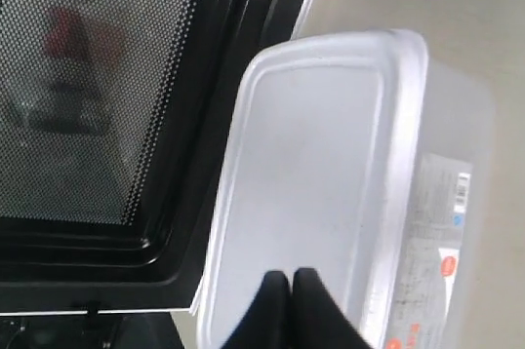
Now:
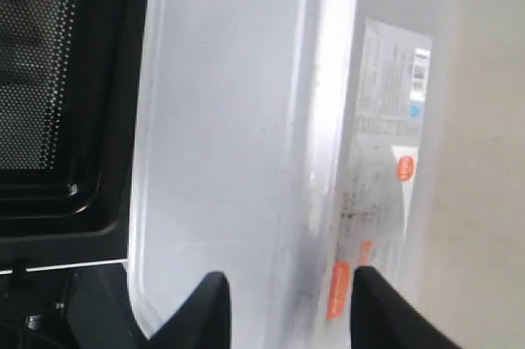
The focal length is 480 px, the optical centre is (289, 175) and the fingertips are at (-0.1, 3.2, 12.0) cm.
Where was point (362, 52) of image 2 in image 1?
[418, 178]
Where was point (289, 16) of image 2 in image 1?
[363, 144]
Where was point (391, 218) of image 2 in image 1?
[436, 306]
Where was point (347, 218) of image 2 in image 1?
[401, 305]
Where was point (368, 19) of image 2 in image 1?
[424, 153]
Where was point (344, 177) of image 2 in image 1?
[401, 272]
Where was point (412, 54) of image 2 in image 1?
[456, 177]
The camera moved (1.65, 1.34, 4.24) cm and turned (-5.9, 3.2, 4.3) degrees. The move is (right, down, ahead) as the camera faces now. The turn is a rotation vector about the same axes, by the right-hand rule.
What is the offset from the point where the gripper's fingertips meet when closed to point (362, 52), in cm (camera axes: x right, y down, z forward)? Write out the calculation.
Same point in image 1: (418, 178)
Lens distortion: small
Without the rotation = (418, 178) rotated by (5.9, -3.2, -4.3) degrees = (388, 120)
Disparity in y = 120 − 52 = 68 px
Pixels from centre = 120 − 175 = -55 px
Depth = (focal length × move down − pixels from centre × move ahead) ÷ disparity = (480 × 1.34 − (-55) × 4.24) ÷ 68 = (643.2 − (-233.2)) ÷ 68 = 876.4 ÷ 68 = 12.9 cm
Right of the camera = (x − centre x) × depth ÷ focal length = (362 − 289) × 12.9 ÷ 480 = 2.0 cm
Down from the camera = (y − centre y) × depth ÷ focal length = (52 − 175) × 12.9 ÷ 480 = -3.3 cm
From the fingertips = (right, down, depth) − fingertips = (2.0, -3.3, 12.9) − (-0.1, 3.2, 12.0) = (2.1, -6.5, 0.9) cm
Would closing now pinch that exact spot? no
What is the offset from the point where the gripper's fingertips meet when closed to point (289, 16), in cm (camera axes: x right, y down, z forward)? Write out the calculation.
Same point in image 1: (363, 144)
Lens distortion: small
Without the rotation = (363, 144) rotated by (5.9, -3.2, -4.3) degrees = (332, 90)
Disparity in y = 90 − 16 = 74 px
Pixels from centre = 90 − 175 = -85 px
Depth = (focal length × move down − pixels from centre × move ahead) ÷ disparity = (480 × 1.34 − (-85) × 4.24) ÷ 74 = (643.2 − (-360.4)) ÷ 74 = 1003.6 ÷ 74 = 13.6 cm
Right of the camera = (x − centre x) × depth ÷ focal length = (289 − 289) × 13.6 ÷ 480 = 0.0 cm
Down from the camera = (y − centre y) × depth ÷ focal length = (16 − 175) × 13.6 ÷ 480 = -4.5 cm
From the fingertips = (right, down, depth) − fingertips = (0.0, -4.5, 13.6) − (-0.1, 3.2, 12.0) = (0.1, -7.7, 1.6) cm
Would closing now pinch that exact spot? no
